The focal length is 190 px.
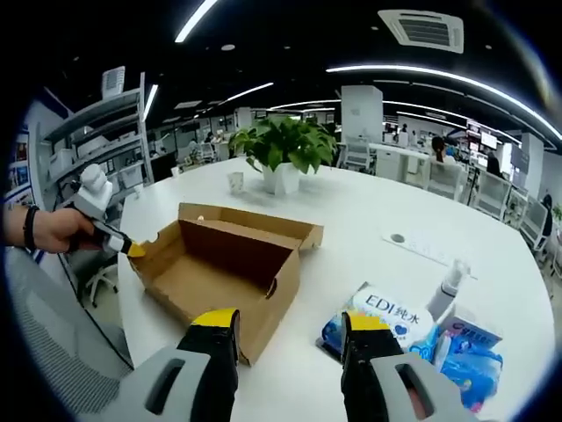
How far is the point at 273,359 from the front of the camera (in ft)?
0.64

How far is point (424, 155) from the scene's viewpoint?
7.944 feet

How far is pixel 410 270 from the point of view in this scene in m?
0.32

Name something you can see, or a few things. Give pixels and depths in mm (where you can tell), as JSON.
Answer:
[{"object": "blue packet", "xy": [470, 352]}, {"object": "small spray bottle", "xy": [450, 283]}, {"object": "soft EDI wipes pack", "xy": [386, 312], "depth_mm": 179}]

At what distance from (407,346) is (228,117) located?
6.67 metres

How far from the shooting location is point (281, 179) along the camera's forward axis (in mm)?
662

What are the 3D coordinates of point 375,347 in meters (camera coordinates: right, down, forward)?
(0.039, 0.055, 0.065)

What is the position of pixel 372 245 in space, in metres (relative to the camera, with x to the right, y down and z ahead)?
(0.192, 0.045, 0.401)

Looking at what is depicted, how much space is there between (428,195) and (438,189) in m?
1.46

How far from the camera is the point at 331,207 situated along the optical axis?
1.923 ft

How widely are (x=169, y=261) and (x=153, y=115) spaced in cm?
602.8

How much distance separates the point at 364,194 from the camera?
69.0cm

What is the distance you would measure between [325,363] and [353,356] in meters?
0.17

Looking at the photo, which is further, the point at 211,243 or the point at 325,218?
the point at 325,218

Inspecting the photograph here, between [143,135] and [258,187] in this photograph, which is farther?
[143,135]

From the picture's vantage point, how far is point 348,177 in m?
0.92

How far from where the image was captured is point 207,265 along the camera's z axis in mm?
355

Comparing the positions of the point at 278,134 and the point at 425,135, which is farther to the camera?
the point at 425,135
